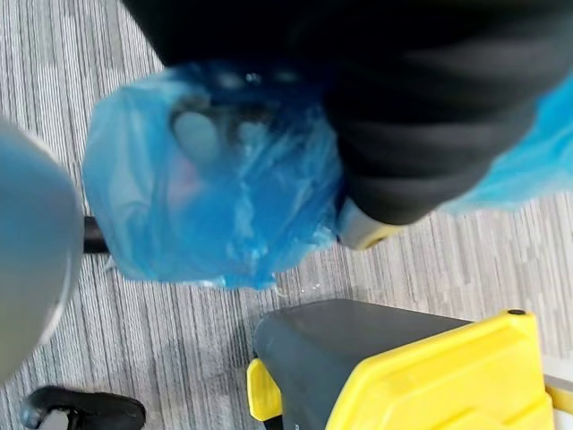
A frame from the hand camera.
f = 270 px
- Along the viewing direction, how far away is the bag near (216, 179)?
- 3.1 in
- Length of the straight line joining the point at (141, 74) and the point at (106, 333)?
- 19.8 in
- Camera distance of the point at (91, 159)?
- 2.9 in
